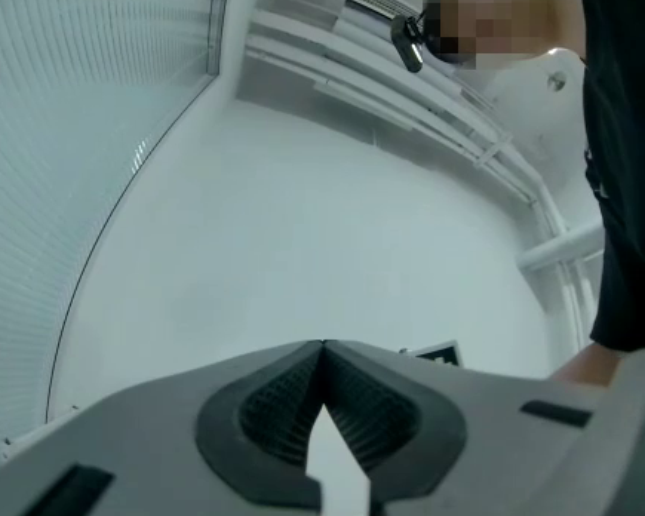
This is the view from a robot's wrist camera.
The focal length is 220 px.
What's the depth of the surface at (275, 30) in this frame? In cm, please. 94.4 cm.
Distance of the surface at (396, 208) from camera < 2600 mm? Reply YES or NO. YES.
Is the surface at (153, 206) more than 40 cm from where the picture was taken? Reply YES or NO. YES.
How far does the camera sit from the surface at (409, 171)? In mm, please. 1560 mm.
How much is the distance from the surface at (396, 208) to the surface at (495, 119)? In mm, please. 1306 mm.
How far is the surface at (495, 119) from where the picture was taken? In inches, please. 55.2 in.
